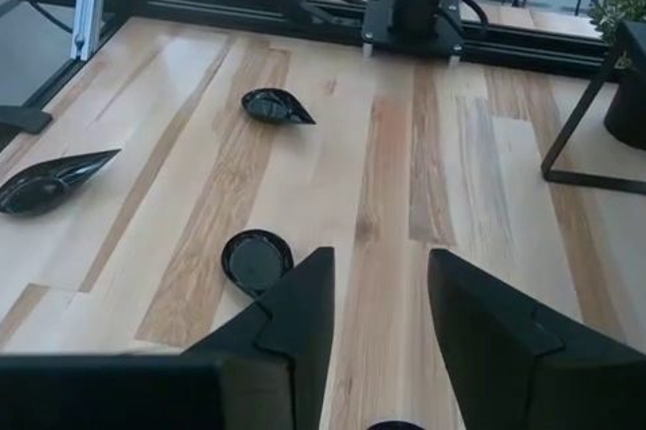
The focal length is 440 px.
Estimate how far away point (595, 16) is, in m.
0.415
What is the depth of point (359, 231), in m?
0.355
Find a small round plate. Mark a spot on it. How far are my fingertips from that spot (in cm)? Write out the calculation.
Where the fingertips would meet: pixel (383, 265), depth: about 10.9 cm
Small round plate: pixel (257, 259), depth: about 32.0 cm
Ahead = object depth - fingertip depth = 32.0 - 10.9 = 21.1 cm
Right of the fingertips: about -7.1 cm
Down from the fingertips: about 3.1 cm
Straight-line distance = sqrt(ahead^2 + right^2 + down^2) = sqrt(21.1^2 + (-7.1)^2 + 3.1^2) = 22.5 cm
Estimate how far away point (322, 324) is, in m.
0.081
